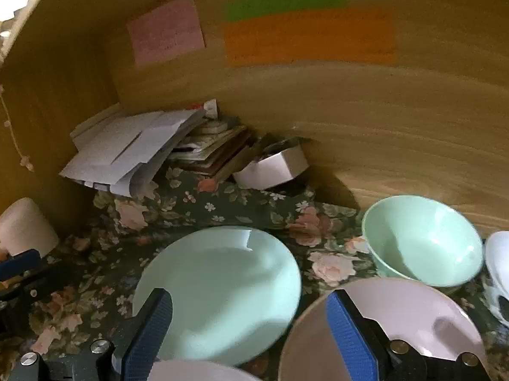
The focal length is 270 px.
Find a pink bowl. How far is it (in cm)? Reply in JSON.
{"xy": [405, 330], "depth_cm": 17.8}
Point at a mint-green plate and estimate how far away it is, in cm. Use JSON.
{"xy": [221, 287], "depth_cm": 27.5}
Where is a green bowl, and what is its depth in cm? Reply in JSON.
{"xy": [422, 240], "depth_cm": 26.6}
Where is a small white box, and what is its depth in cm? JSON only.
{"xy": [272, 167], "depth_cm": 27.7}
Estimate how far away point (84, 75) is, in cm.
33.1
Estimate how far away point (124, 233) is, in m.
0.355
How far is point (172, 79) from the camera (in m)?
0.339
